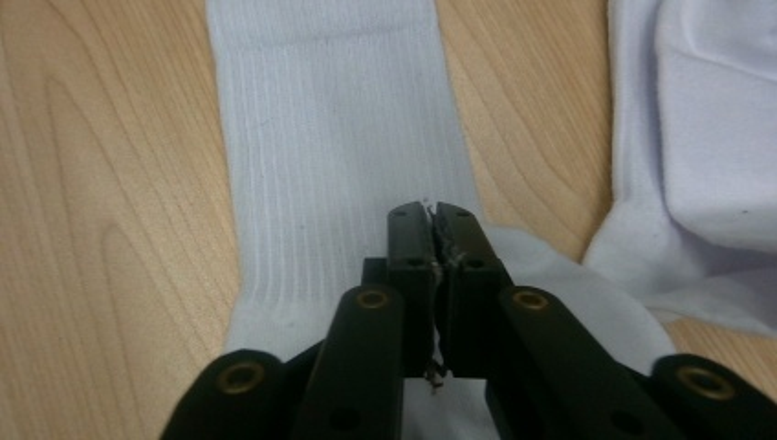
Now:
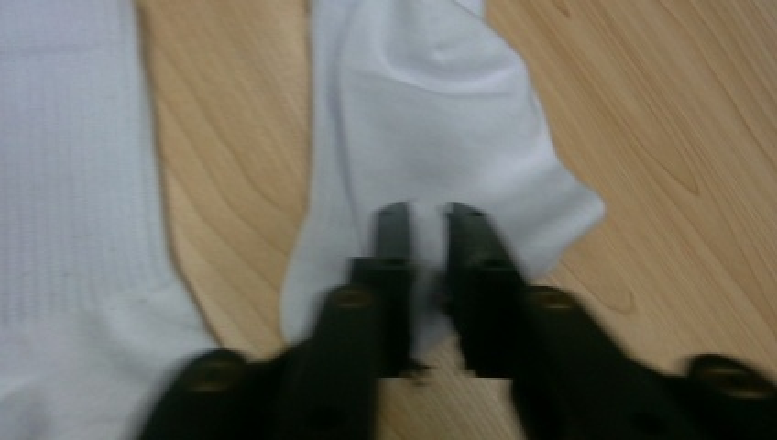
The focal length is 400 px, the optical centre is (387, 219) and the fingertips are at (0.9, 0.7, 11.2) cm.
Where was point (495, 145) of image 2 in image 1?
out of view
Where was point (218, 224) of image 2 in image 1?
[516, 199]
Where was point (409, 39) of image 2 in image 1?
[735, 21]
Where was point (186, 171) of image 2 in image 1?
[485, 142]
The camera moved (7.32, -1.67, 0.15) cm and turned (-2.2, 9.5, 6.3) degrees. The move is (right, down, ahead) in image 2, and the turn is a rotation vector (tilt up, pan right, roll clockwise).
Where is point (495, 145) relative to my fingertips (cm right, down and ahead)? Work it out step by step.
Match in image 1: out of view, so can't triangulate
Estimated depth ≈ 14.6 cm
Right of the camera = (x - centre x) * depth / focal length = (495 - 387) * 14.6 / 400 = 3.9 cm
Down from the camera = (y - centre y) * depth / focal length = (145 - 219) * 14.6 / 400 = -2.7 cm
Offset = (right, down, depth) - fingertips = (3.9, -2.7, 14.6) - (0.9, 0.7, 11.2) = (3.0, -3.4, 3.4) cm
If I closed now, would that point be between the fingertips? no
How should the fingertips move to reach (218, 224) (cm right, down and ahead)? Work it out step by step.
Match in image 1: (516, 199)
Lens distortion: small
With the camera's turn undone = (516, 199) rotated by (2.2, -9.5, -6.3) degrees = (443, 175)
Disparity in x = 443 - 218 = 225 px
Pixels from centre = 443 - 387 = 56 px
Depth = (focal length * move right - pixels from centre * move ahead) / disparity = (400 * 7.32 - 56 * 0.15) / 225 = (2928 - 8.4) / 225 = 2919.6 / 225 = 13.0 cm
Right of the camera = (x - centre x) * depth / focal length = (218 - 387) * 13.0 / 400 = -5.5 cm
Down from the camera = (y - centre y) * depth / focal length = (224 - 219) * 13.0 / 400 = 0.2 cm
Offset = (right, down, depth) - fingertips = (-5.5, 0.2, 13.0) - (0.9, 0.7, 11.2) = (-6.4, -0.5, 1.8) cm
If I closed now, would that point be between the fingertips? no
